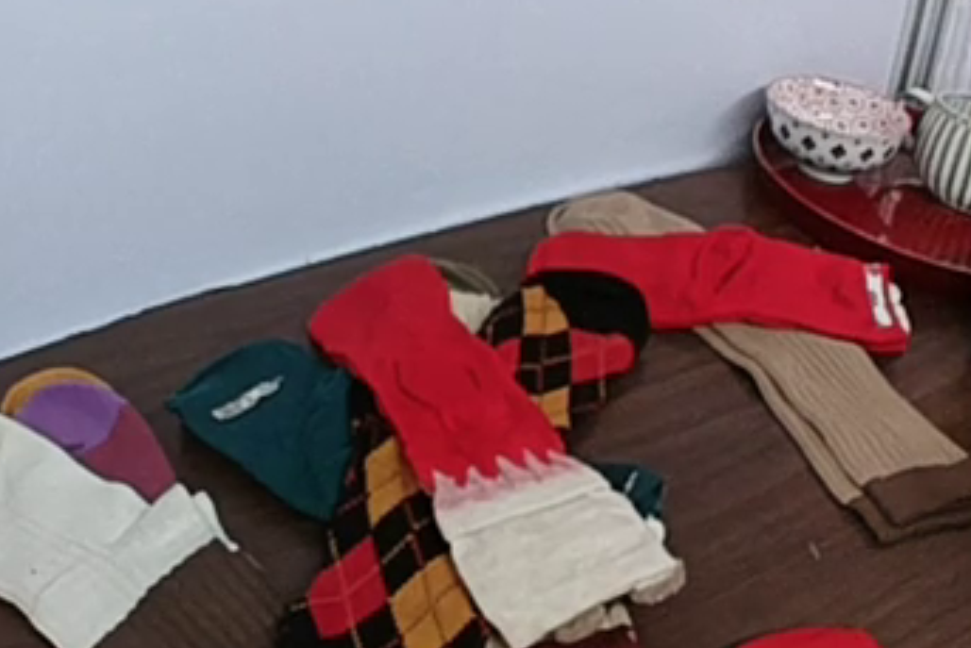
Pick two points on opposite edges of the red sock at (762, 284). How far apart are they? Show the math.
Physical size ≈ 23.1 cm
Endpoints: (530, 258), (899, 300)
Apparent size = √((899 − 530)² + (300 − 258)²) = 371 px
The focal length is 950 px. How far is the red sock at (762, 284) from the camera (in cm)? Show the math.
Depth = focal length × physical size ÷ apparent size = 950 × 23.1 ÷ 371 = 59.2 cm
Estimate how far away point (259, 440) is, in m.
0.441
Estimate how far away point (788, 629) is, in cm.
38.4
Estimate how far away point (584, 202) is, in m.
0.627
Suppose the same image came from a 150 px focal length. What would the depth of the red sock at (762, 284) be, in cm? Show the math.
Depth = focal length × physical size ÷ apparent size = 150 × 23.1 ÷ 371 = 9.3 cm
